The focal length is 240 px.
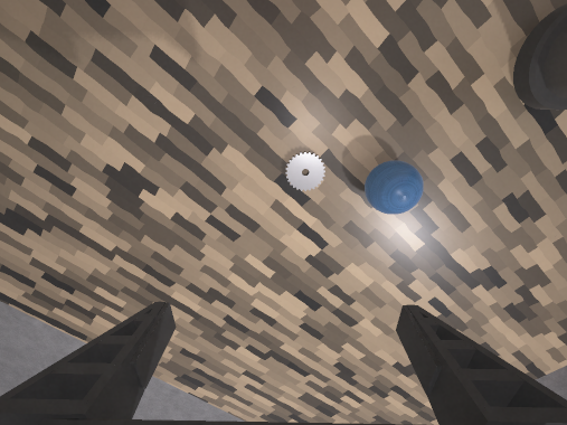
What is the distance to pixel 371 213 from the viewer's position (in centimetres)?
29.9

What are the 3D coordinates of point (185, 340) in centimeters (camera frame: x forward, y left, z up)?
(39.7, 16.1, -21.0)

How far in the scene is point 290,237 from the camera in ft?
1.033

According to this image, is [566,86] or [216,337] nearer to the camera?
[566,86]

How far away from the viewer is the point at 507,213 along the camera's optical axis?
0.296m

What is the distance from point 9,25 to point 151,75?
5.15 inches

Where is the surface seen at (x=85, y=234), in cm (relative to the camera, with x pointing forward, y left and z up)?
(31.7, 25.9, -2.9)

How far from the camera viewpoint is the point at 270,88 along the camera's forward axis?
0.803 feet

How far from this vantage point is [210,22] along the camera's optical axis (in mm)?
223

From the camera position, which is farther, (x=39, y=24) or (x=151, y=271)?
(x=151, y=271)

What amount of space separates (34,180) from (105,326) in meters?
0.240

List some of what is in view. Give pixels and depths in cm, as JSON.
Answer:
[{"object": "ball", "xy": [394, 187], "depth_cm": 22.9}, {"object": "gear", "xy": [304, 163], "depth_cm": 26.7}]

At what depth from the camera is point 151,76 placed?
24.2cm

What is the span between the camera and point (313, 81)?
241 mm

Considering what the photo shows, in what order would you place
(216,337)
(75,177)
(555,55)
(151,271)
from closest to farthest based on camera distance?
(555,55) → (75,177) → (151,271) → (216,337)

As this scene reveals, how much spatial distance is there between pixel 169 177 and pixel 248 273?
0.163m

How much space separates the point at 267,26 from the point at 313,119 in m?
0.093

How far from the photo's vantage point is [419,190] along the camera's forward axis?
0.233 meters
